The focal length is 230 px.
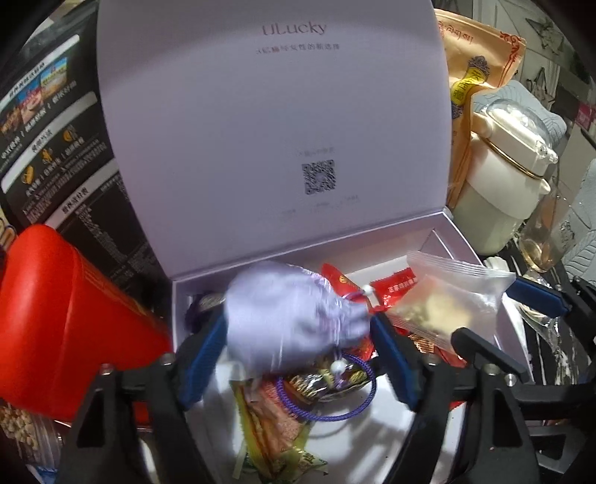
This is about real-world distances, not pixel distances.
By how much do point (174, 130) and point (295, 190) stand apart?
0.08m

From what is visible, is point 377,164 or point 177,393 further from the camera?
point 377,164

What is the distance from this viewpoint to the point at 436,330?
13.5 centimetres

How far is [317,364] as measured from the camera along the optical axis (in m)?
0.10

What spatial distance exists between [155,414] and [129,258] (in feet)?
0.43

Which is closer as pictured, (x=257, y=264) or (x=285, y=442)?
(x=285, y=442)

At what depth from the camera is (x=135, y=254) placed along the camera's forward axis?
0.14 metres

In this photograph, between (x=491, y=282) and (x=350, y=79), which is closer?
(x=350, y=79)

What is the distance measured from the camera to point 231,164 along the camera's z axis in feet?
0.36

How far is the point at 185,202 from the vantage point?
11.5 centimetres

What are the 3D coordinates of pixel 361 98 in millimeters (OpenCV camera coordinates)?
(37, -87, 104)

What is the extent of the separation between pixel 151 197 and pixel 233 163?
5.1 centimetres

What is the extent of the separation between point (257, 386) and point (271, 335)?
3.9cm

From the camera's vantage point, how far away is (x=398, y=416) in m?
0.12

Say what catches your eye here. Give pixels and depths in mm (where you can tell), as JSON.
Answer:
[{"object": "lilac drawstring pouch", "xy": [287, 316], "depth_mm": 100}, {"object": "black printed bag", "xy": [56, 122]}, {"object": "red container", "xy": [63, 320]}, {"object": "clear zip bag", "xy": [454, 293]}, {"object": "open white gift box", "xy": [178, 298], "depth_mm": 138}]

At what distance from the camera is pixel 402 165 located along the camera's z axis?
0.13 metres

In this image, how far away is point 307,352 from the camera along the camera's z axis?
95 mm

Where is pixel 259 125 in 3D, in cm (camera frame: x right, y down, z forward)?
(-1.9, -6.4, 10.3)
